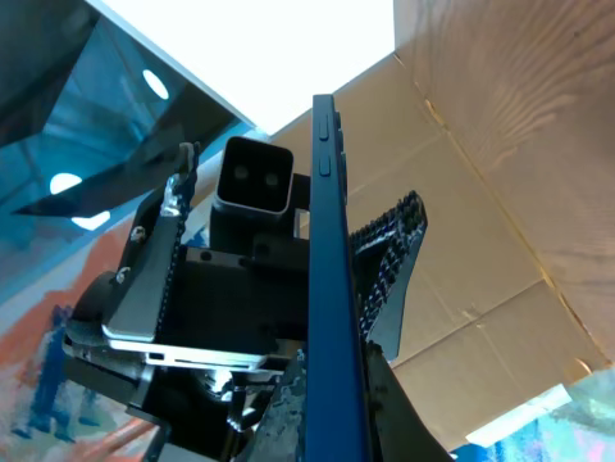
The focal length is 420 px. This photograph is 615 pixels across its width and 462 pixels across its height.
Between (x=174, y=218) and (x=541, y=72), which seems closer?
(x=174, y=218)

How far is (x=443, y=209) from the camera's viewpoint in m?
0.921

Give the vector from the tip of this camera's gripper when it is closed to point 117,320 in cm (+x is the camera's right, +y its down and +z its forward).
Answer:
(-7.6, -0.1, 6.5)

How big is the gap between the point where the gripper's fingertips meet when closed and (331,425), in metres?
0.031

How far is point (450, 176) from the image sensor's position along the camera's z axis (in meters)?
0.917

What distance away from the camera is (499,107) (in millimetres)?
593

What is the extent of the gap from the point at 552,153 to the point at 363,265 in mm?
443

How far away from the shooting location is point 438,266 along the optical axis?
3.040ft

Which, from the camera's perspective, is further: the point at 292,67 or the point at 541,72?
the point at 292,67

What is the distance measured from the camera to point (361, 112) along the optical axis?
38.22 inches

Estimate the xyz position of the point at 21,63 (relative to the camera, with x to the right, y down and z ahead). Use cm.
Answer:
(-66.4, -38.8, 98.3)

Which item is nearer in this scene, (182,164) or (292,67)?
(182,164)

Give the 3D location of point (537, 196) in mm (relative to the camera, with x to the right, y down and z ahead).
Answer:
(375, -55, 658)

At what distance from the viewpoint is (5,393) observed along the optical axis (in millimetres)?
1165

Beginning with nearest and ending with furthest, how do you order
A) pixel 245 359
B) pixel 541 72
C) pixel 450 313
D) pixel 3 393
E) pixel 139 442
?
pixel 245 359 → pixel 541 72 → pixel 450 313 → pixel 139 442 → pixel 3 393

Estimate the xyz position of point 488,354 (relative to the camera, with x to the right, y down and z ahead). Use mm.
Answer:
(401, 273, 899)

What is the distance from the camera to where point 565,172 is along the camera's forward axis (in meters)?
0.514

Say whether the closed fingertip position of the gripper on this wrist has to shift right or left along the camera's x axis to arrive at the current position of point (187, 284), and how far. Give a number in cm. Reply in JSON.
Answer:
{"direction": "left", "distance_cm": 5.9}

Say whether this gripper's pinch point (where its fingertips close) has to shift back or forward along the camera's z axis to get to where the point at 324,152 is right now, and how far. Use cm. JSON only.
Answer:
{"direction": "forward", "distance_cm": 3.1}

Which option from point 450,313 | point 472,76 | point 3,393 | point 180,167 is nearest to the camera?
point 180,167

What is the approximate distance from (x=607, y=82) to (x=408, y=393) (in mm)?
786

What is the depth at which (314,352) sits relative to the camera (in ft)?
0.249

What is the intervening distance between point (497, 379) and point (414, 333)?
202 millimetres

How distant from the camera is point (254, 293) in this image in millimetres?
205

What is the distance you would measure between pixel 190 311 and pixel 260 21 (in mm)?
580

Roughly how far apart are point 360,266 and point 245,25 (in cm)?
55.5

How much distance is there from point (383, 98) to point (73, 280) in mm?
923
